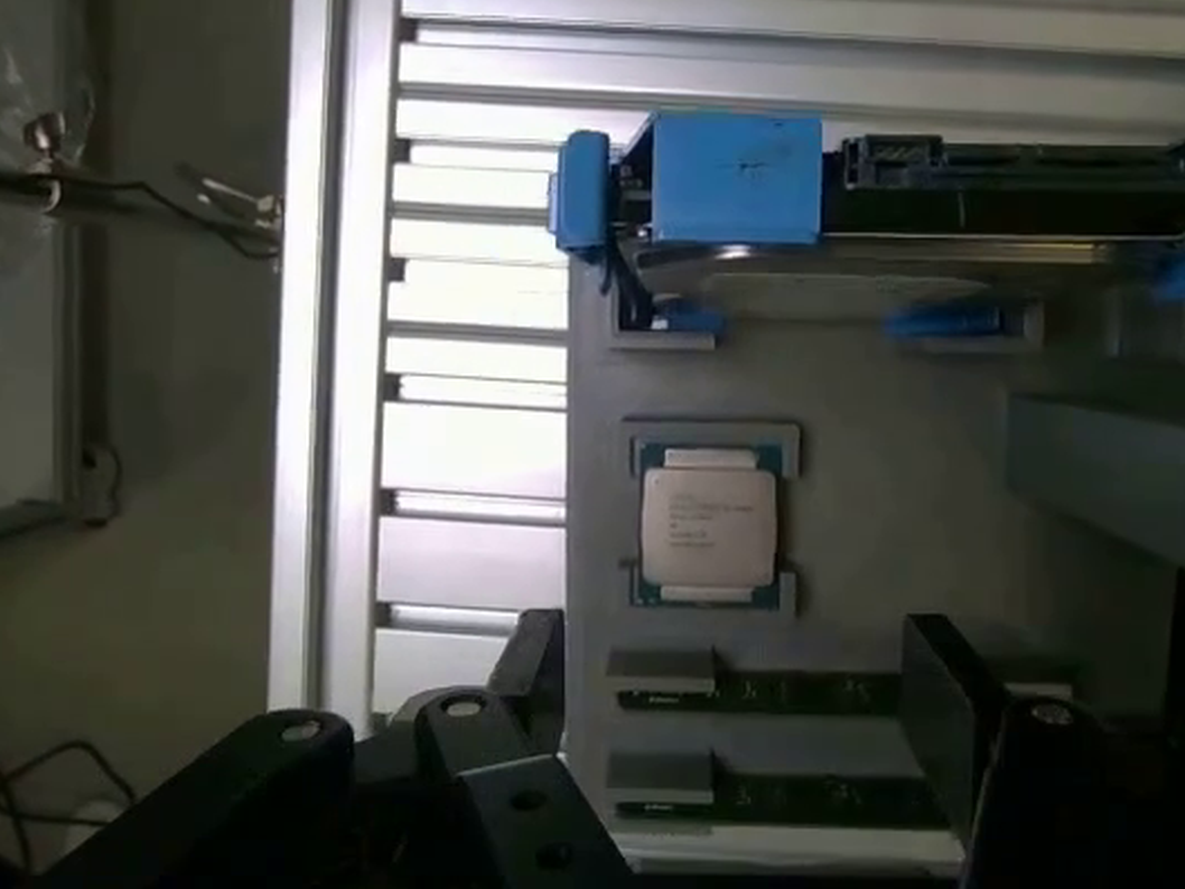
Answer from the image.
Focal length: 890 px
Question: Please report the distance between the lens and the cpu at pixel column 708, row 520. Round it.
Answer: 0.28 m.

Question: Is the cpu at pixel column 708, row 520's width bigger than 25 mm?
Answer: Yes.

